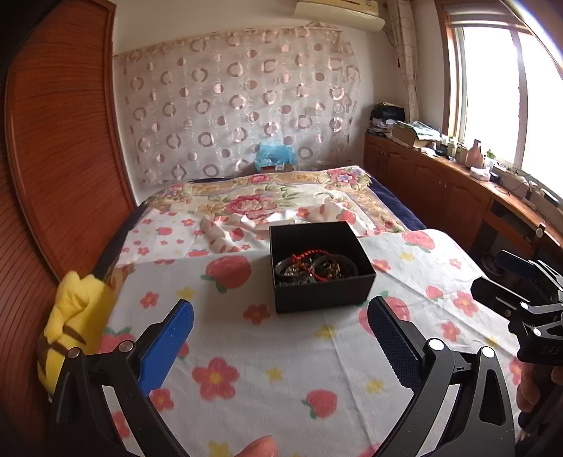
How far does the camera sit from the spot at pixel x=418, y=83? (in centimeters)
135.2
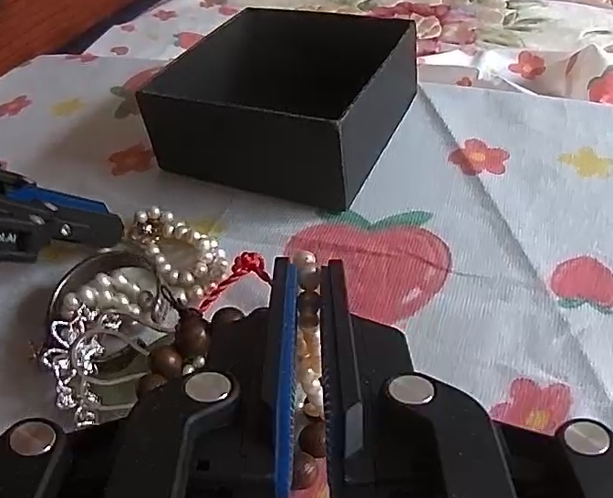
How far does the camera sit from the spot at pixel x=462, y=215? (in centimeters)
27.4
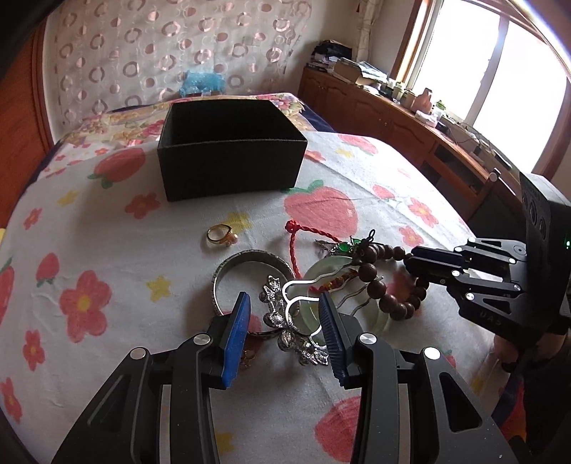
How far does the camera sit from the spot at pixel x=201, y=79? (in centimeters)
136.3
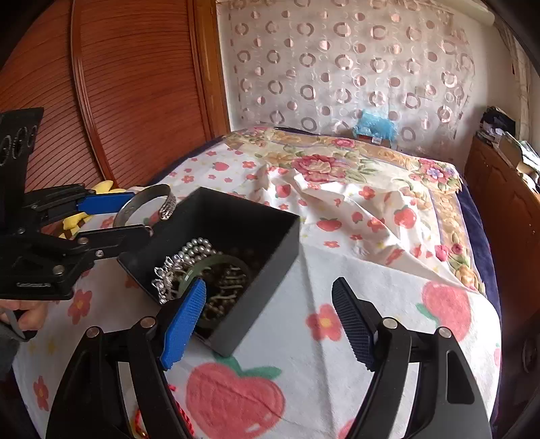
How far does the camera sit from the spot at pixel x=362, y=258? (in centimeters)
46.4
